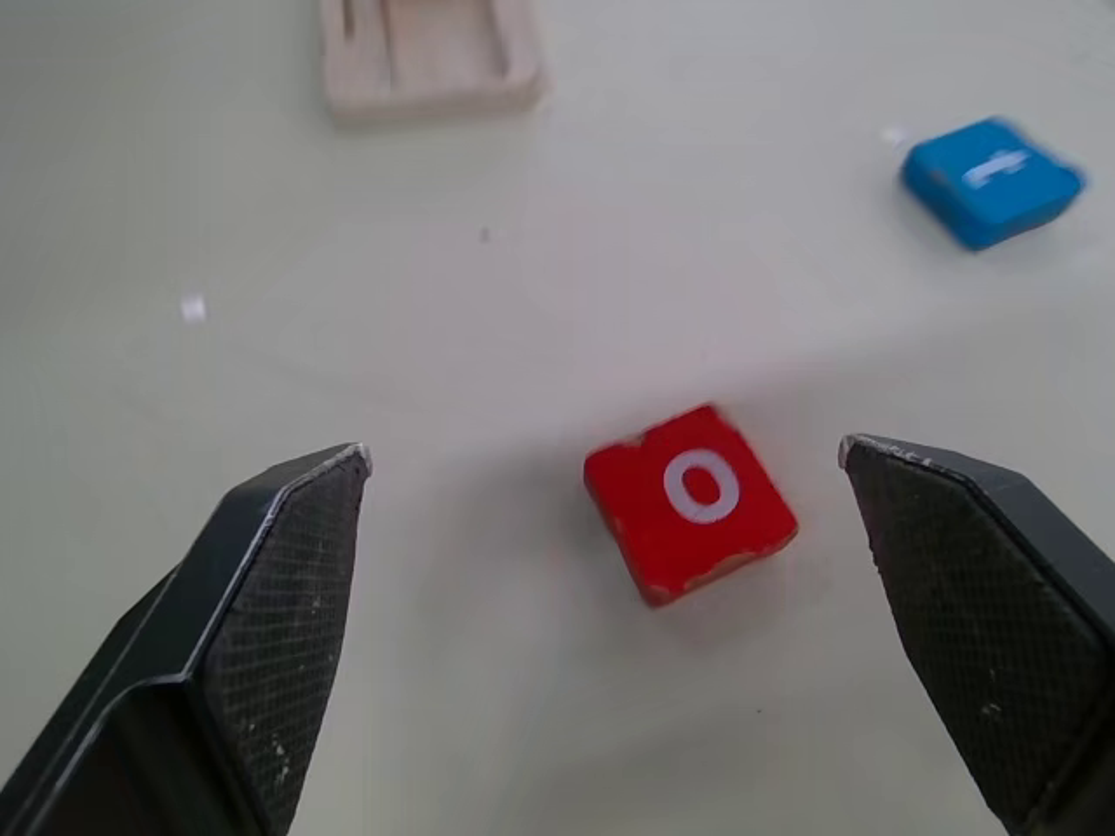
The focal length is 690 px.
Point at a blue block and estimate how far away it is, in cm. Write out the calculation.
Location: (988, 183)
Opposite edges: (947, 134), (1038, 225)
Apparent size = √((1038 - 947)² + (225 - 134)²) = 129 px
Physical size ≈ 3.1 cm
Depth = focal length · physical size / apparent size = 690 · 3.1 / 129 = 16.6 cm
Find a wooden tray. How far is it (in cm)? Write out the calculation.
Location: (405, 60)
Opposite edges: (324, 60), (540, 60)
Apparent size = 540 - 324 = 216 px
Physical size ≈ 6.2 cm
Depth = focal length · physical size / apparent size = 690 · 6.2 / 216 = 19.8 cm
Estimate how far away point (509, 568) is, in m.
0.123
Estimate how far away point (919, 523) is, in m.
0.082
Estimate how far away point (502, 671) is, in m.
0.113
